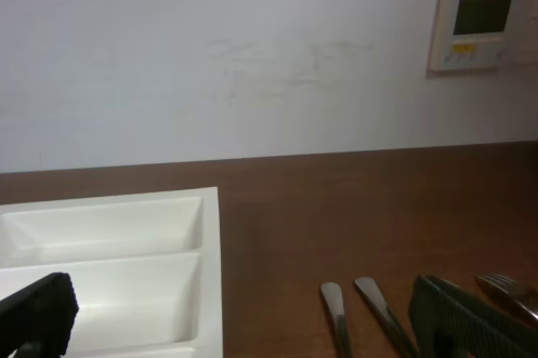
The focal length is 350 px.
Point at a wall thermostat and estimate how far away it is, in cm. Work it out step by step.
Position in the image: (481, 8)
Endpoints: (434, 27), (513, 27)
Span in pixels = 513 − 434 = 79 px
Actual span ≈ 13.0 cm
Depth = focal length × actual span ÷ span in pixels = 350 × 13.0 ÷ 79 = 57.6 cm
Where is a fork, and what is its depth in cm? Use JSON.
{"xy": [516, 297], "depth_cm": 30.8}
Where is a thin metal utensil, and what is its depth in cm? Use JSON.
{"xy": [331, 291], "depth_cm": 34.2}
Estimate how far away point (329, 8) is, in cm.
54.6
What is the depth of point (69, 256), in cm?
40.7
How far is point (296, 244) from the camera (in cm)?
41.1
